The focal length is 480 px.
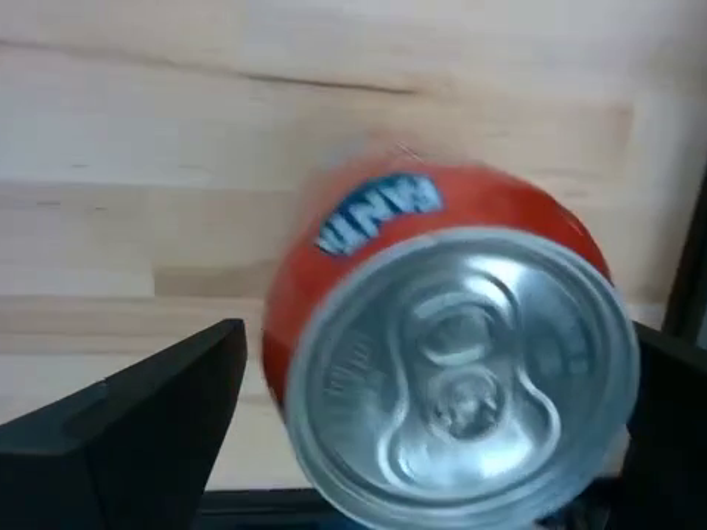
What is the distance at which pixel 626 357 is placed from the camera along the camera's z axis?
0.259 ft

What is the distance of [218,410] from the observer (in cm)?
9.2

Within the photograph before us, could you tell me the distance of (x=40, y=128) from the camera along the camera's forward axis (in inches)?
6.70

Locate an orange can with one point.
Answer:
(449,346)

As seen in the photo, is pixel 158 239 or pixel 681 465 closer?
pixel 681 465

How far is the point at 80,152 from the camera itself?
174mm

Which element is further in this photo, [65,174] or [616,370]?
[65,174]

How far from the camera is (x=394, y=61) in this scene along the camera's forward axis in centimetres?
16.9

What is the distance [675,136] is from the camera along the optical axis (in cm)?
18.4

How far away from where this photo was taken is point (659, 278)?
8.09 inches

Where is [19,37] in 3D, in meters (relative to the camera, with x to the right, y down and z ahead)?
(-0.106, -0.073, 0.160)

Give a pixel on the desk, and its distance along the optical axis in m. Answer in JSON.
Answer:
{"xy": [96, 161], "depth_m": 0.175}

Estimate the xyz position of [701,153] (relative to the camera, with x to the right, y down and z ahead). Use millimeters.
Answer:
(144, -46, 186)

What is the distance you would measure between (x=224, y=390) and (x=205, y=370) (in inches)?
0.45

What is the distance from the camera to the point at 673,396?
0.083 m

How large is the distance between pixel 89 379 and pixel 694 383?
213 mm

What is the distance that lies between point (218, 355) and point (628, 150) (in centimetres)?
17.7

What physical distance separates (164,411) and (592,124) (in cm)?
18.0

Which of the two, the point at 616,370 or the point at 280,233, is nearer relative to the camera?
the point at 616,370
